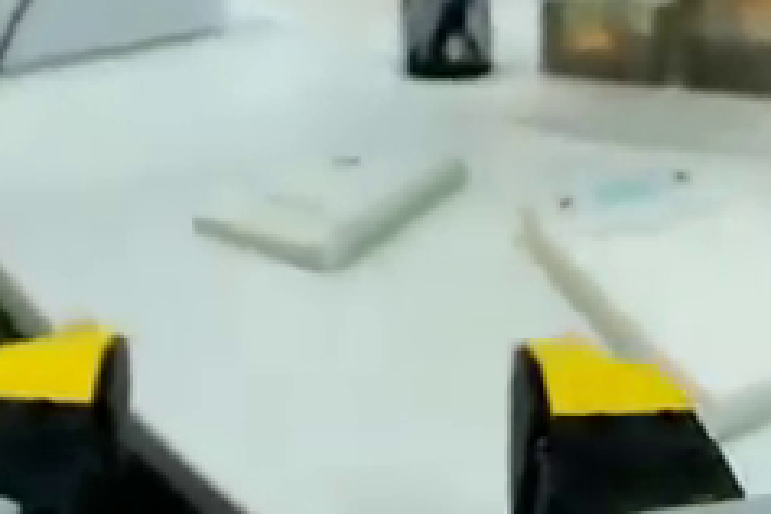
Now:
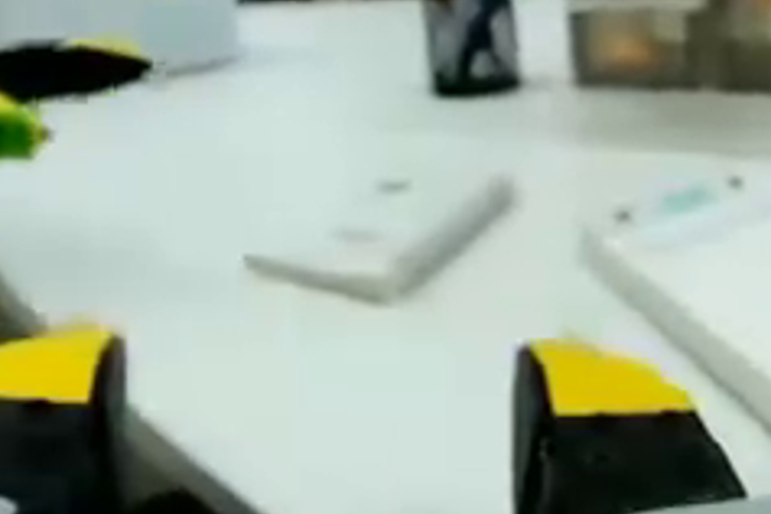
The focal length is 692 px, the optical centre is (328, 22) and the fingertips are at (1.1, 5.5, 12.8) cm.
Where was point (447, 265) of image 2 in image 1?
[389, 239]
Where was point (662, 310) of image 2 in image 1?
[590, 296]
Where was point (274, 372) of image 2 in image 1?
[213, 330]
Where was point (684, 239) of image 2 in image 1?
[624, 228]
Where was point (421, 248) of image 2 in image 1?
[363, 221]
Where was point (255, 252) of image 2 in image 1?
[204, 215]
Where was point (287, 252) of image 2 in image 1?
[235, 217]
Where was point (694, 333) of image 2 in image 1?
[621, 320]
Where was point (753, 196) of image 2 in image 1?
[698, 191]
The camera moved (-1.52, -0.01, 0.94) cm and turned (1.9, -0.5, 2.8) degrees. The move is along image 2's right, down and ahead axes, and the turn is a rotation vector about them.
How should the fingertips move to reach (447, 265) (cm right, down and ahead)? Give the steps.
Match in image 1: (389, 239)
Lens distortion: too large to triangulate
Estimated depth ≈ 26.9 cm
Right of the camera ≈ 4.9 cm
Down from the camera ≈ 10.0 cm
Offset = (right, down, depth) - fingertips = (4.9, 10.0, 26.9) - (1.1, 5.5, 12.8) = (3.8, 4.5, 14.1) cm
Between the fingers? no
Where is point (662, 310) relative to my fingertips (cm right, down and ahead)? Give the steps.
Match in image 1: (590, 296)
Lens distortion: too large to triangulate
Estimated depth ≈ 18.9 cm
Right of the camera ≈ 10.7 cm
Down from the camera ≈ 9.2 cm
Offset = (right, down, depth) - fingertips = (10.7, 9.2, 18.9) - (1.1, 5.5, 12.8) = (9.6, 3.7, 6.1) cm
Between the fingers? no
